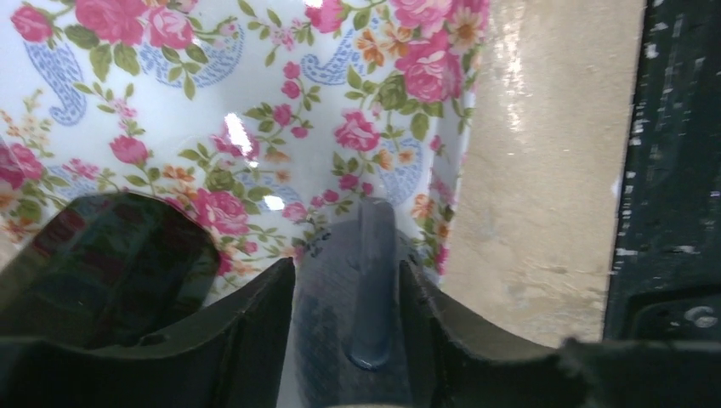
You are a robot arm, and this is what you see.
Operator: What is the true 3D distance from the point at <630, 79> to the point at <684, 320>?
(1) 82 mm (2) 169 mm (3) 40 mm
Robot: 2
Operator: Can you tell how far the point at <542, 262> is from the camera?
(1) 209 mm (2) 112 mm (3) 390 mm (4) 728 mm
Robot: 1
Operator: What's the difference between how far the point at <684, 320> is and how far the floral tray near <212, 102> is from the camera?
(1) 74 mm (2) 355 mm (3) 34 mm (4) 162 mm
Robot: 1
Operator: Estimate the camera's range to the dark mug near <102, 246>.
(1) 98 mm (2) 145 mm
Robot: 2
Operator: distance from the point at <542, 262> to the floral tray near <212, 102>?
(1) 191 mm (2) 337 mm
Robot: 1
